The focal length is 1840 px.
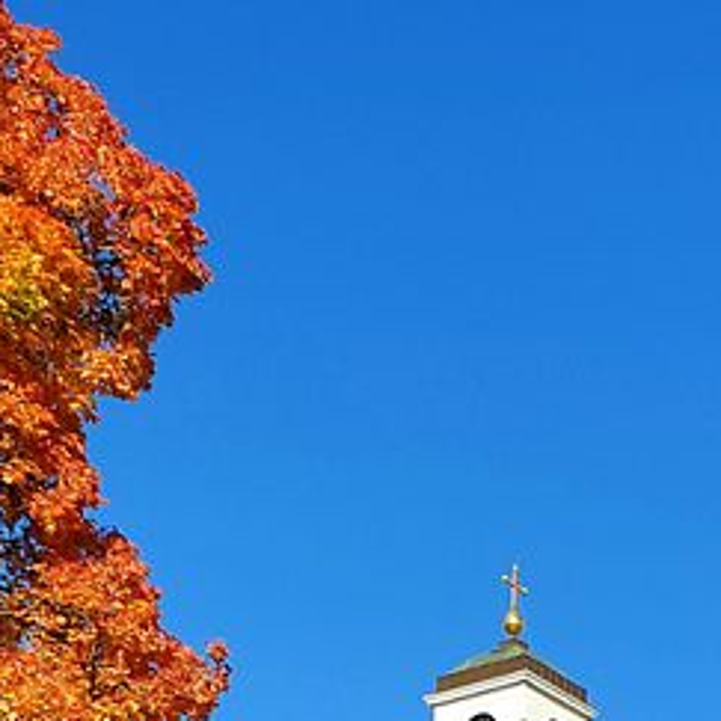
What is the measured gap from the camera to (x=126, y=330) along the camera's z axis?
594 inches

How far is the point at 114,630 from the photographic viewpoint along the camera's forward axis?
43.1 feet

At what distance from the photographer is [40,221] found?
13.4 m

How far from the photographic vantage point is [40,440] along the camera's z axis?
13.5m

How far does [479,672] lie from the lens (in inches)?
1684

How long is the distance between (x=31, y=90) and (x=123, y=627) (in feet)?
14.9

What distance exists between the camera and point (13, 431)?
13.4m

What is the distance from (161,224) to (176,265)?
35 centimetres

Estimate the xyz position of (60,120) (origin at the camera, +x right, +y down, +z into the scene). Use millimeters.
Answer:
(-2423, -1924, 15245)

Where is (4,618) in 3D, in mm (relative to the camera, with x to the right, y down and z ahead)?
(-2602, 1883, 13384)

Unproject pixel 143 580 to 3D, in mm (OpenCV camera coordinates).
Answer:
(-1620, 1640, 13713)

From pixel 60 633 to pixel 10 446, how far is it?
4.59 ft

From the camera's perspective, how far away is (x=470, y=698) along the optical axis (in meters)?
42.9

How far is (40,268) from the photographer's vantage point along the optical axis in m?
13.1

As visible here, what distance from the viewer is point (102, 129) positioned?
1520 cm
